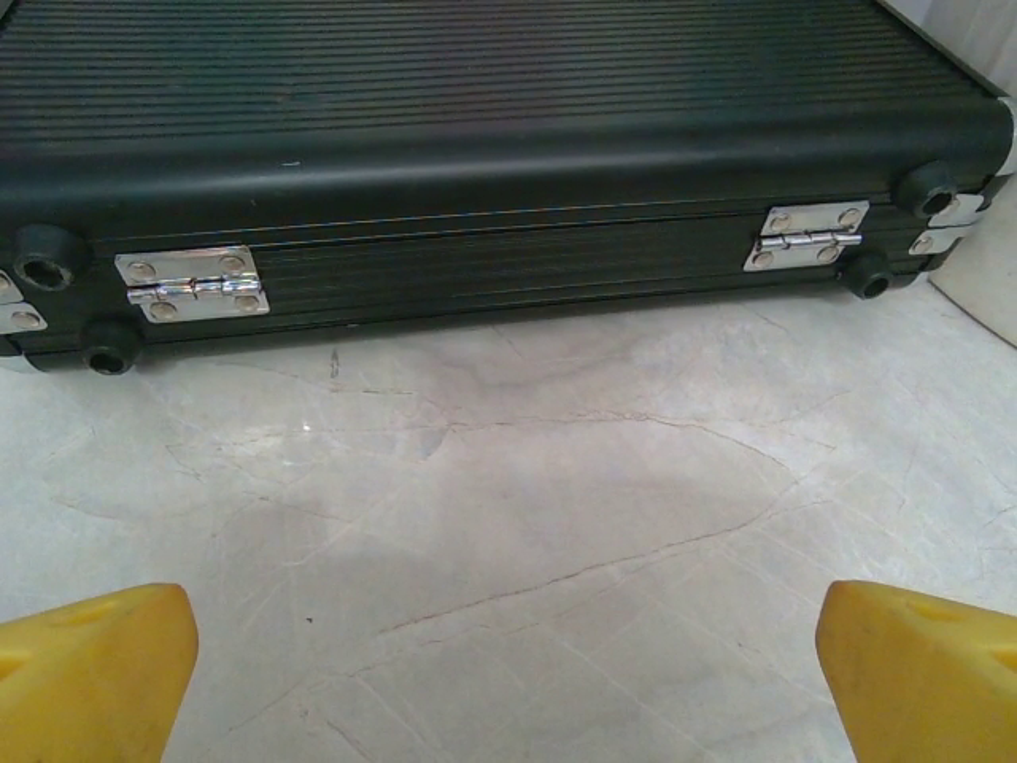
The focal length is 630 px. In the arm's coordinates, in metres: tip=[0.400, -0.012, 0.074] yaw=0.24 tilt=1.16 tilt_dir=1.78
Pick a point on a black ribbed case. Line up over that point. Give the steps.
Black ribbed case: at (479, 143)
Spot straight below the gripper: (486, 708)
Offset right in the picture ≈ -0.007 m
Offset up in the picture ≈ 0.112 m
Picture right, in the arm's axes = (cos(yaw), sin(yaw)) = (cos(0.24), sin(0.24)) = (0.971, 0.238)
Picture up, in the arm's axes = (-sin(yaw), cos(yaw)) = (-0.238, 0.971)
Move = offset right · picture right + offset up · picture up = -0.007 · (0.971, 0.238) + 0.112 · (-0.238, 0.971) = (-0.033, 0.107) m
Target = tip + move = (0.400, -0.012) + (-0.033, 0.107) = (0.367, 0.095) m
Distance to move = √((-0.033)² + 0.107²) = 0.112 m
Already lined up (within 0.02 m)? 0.112 ≥ 0.02, so no
